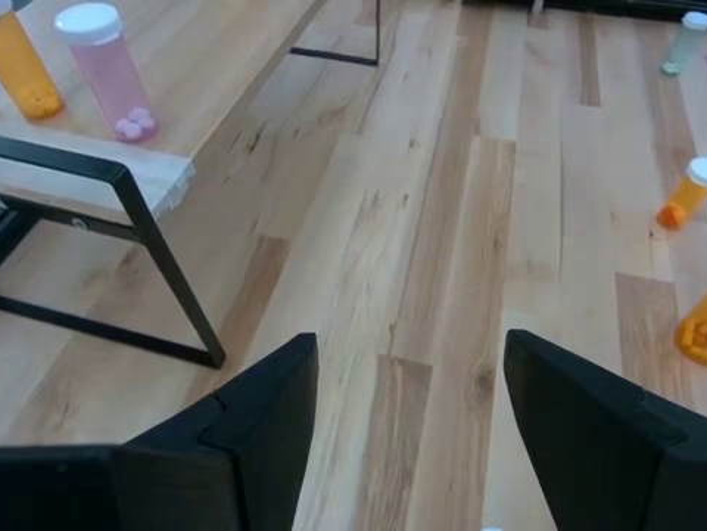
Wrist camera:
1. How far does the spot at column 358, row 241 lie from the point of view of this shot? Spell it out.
Forty-one centimetres
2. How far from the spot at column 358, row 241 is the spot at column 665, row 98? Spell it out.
Forty centimetres
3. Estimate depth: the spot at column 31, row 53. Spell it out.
Twenty-five centimetres
